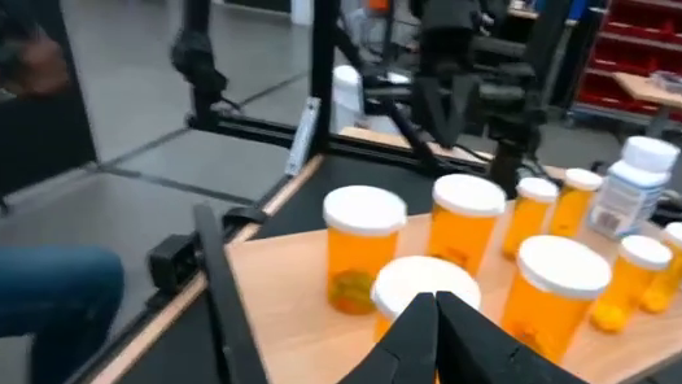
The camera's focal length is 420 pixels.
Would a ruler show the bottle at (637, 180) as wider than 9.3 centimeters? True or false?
false
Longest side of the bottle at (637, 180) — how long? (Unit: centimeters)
~9.0 centimeters
